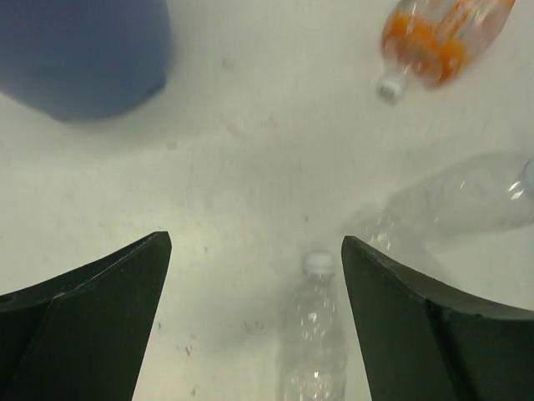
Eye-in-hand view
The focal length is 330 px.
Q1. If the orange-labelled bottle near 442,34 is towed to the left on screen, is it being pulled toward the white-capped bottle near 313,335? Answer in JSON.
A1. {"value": "yes"}

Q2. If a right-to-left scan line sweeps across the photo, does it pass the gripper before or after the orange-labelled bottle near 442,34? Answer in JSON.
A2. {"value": "after"}

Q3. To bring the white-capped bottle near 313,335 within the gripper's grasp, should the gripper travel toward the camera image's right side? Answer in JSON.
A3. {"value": "yes"}

